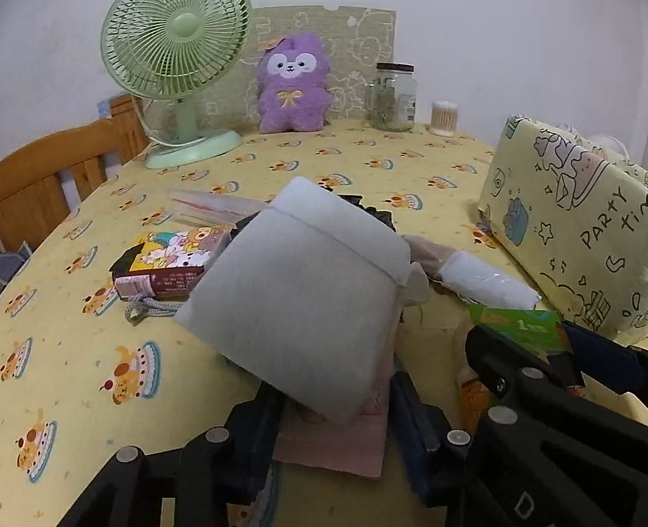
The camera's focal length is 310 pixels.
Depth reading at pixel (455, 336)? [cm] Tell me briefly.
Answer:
14.2 cm or so.
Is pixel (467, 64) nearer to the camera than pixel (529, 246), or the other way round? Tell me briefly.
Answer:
Should be pixel (529, 246).
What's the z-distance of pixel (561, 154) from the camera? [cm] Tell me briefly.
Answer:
It's about 13.5 cm away.
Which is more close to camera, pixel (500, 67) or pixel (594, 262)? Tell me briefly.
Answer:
It looks like pixel (594, 262) is nearer.
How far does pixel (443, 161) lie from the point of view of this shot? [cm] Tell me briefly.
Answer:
About 39.9 cm from the camera.
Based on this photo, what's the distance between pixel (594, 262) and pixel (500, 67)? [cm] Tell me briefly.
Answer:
Around 73.8 cm, point to point.
